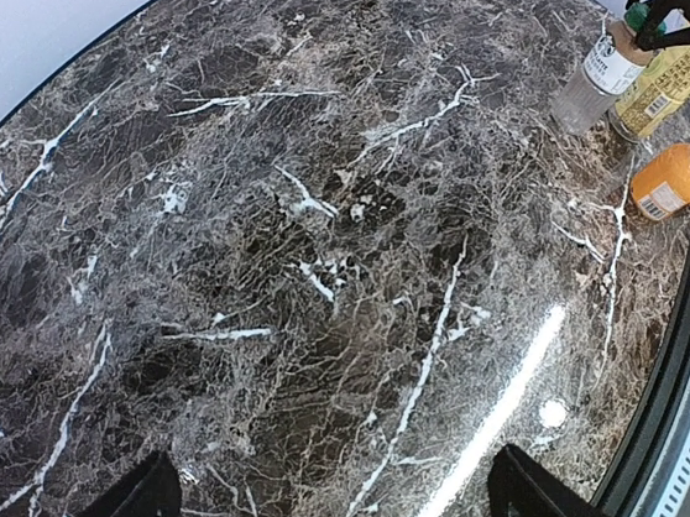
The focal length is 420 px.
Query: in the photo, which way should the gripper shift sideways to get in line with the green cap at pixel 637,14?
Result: Right.
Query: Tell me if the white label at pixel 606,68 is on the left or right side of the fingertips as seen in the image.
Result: Right.
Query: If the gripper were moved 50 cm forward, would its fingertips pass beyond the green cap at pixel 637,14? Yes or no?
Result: Yes.
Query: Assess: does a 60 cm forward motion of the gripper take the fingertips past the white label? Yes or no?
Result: Yes.
